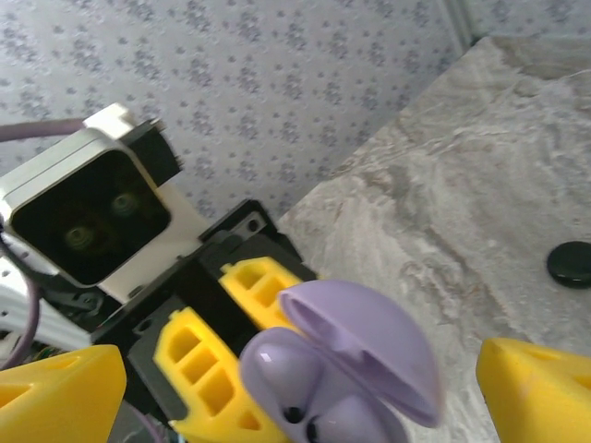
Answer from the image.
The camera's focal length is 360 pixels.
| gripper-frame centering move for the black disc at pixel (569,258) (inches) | right by 10.3, down by 4.4 |
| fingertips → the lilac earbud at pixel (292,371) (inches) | 0.3 |
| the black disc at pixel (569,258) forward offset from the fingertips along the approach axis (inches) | 8.9 |
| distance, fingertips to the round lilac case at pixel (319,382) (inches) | 0.3 |
